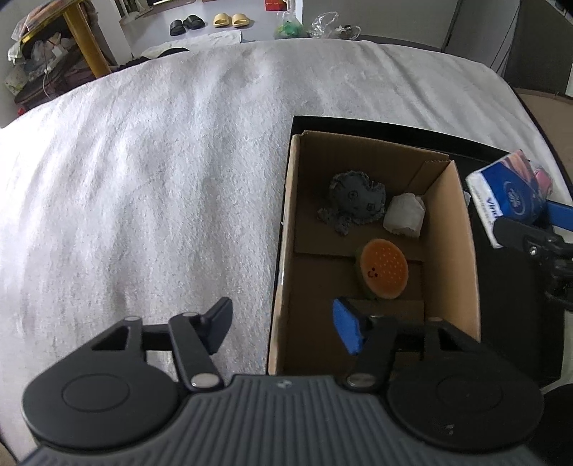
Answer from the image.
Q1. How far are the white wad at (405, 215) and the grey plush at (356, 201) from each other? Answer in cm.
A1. 5 centimeters

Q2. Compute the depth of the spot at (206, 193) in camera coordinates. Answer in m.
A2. 0.30 meters

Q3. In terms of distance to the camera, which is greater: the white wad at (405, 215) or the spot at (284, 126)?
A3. the spot at (284, 126)

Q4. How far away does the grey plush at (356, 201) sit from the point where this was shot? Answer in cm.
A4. 25 centimeters

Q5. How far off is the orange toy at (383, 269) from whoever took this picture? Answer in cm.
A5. 22 centimeters

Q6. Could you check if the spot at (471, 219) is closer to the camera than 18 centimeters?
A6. no

